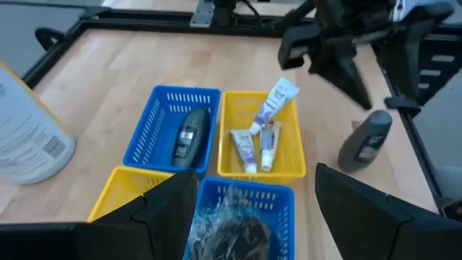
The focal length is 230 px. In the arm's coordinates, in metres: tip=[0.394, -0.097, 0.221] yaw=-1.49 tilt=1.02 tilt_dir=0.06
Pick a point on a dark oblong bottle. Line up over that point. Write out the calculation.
Dark oblong bottle: pixel (188, 134)
Where the gripper would land: (238, 250)
Offset right in the picture ~ -0.074 m
Offset up in the picture ~ 0.166 m
Picture right, in the arm's axes = (cos(yaw), sin(yaw)) = (cos(-1.49), sin(-1.49)) = (0.081, -0.997)
Picture up, in the arm's axes = (-sin(yaw), cos(yaw)) = (0.997, 0.081)
Move = offset right * picture right + offset up * picture up = -0.074 * (0.081, -0.997) + 0.166 * (0.997, 0.081) = (0.160, 0.087) m
Target = tip + move = (0.394, -0.097) + (0.160, 0.087) = (0.554, -0.010) m
Distance to move = sqrt(0.160**2 + 0.087**2) = 0.182 m
Lined up already (within 0.02 m)? 0.182 >= 0.02, so no
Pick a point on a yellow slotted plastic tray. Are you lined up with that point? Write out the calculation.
Yellow slotted plastic tray: pixel (232, 108)
Where the gripper would land: (238, 250)
Offset right in the picture ~ -0.007 m
Offset up in the picture ~ 0.228 m
Picture right, in the arm's axes = (cos(yaw), sin(yaw)) = (cos(-1.49), sin(-1.49)) = (0.081, -0.997)
Picture up, in the arm's axes = (-sin(yaw), cos(yaw)) = (0.997, 0.081)
Move = offset right * picture right + offset up * picture up = -0.007 * (0.081, -0.997) + 0.228 * (0.997, 0.081) = (0.227, 0.025) m
Target = tip + move = (0.394, -0.097) + (0.227, 0.025) = (0.621, -0.072) m
Distance to move = sqrt(0.227**2 + 0.025**2) = 0.228 m
Lined up (within 0.02 m)? 0.228 >= 0.02, so no
